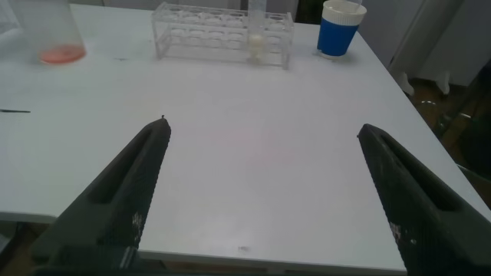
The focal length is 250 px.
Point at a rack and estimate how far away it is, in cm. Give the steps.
Location: (215, 27)
Edges: (152, 29), (292, 41)
Size in the image = √((292 - 152)² + (41 - 29)²) = 141 px
True size ≈ 24.2 cm
Distance = focal length · true size / size in the image = 250 · 24.2 / 141 = 42.9 cm
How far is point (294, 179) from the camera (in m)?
0.28
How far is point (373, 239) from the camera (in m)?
0.23
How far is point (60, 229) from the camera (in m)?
0.06
